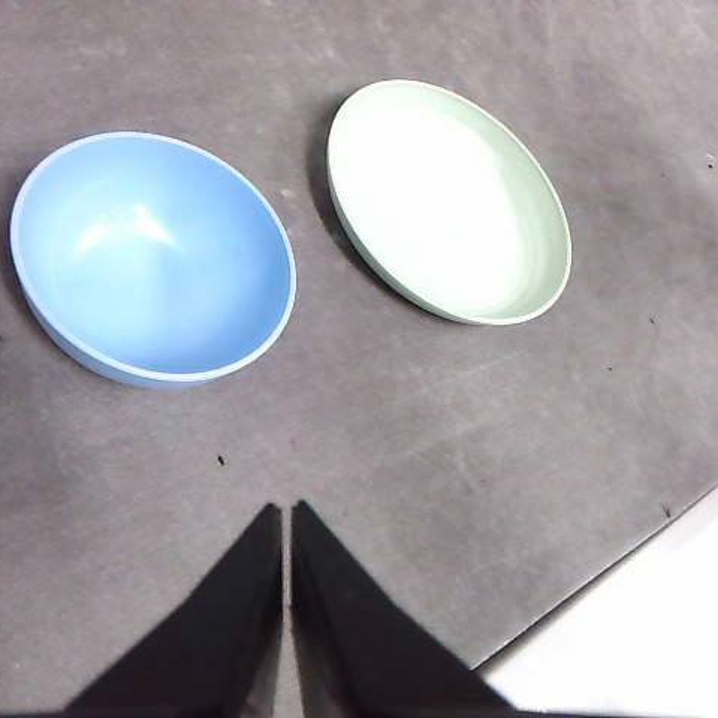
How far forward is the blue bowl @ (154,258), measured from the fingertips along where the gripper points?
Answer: Measured along the approach axis, the fingertips are short of the blue bowl @ (154,258) by 26.8 centimetres.
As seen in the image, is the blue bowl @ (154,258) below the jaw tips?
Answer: No.
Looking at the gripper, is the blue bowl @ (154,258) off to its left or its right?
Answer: Relative to my fingers, the blue bowl @ (154,258) is on my left.
